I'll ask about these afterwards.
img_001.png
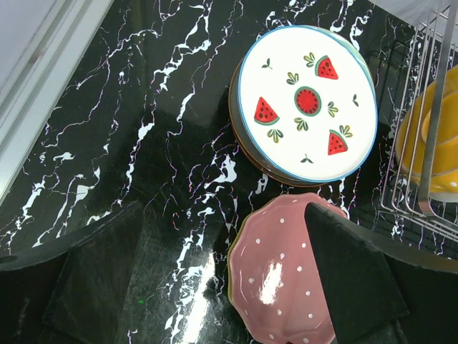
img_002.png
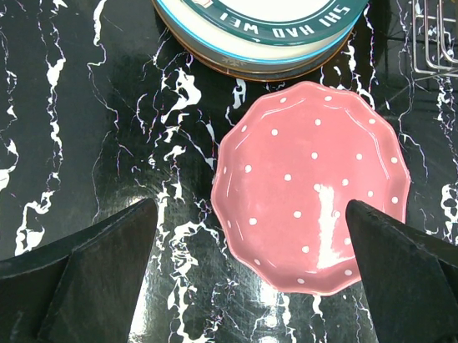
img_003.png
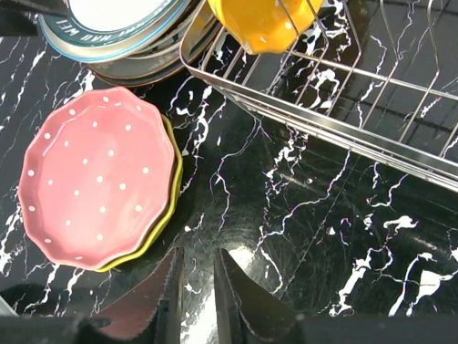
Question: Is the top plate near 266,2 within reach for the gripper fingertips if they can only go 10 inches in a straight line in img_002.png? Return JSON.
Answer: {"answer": true}

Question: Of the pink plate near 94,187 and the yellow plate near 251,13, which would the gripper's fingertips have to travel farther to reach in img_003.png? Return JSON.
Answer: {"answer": "pink plate"}

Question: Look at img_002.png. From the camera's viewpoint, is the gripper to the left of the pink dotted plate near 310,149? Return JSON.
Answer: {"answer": true}

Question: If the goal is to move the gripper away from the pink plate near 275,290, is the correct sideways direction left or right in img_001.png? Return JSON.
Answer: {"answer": "left"}

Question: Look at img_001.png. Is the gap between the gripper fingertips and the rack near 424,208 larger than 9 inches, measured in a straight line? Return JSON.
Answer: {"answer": true}

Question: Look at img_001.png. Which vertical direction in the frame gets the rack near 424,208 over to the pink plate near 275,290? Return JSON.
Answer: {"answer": "down"}

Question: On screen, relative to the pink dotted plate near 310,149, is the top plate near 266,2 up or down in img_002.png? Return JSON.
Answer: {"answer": "up"}

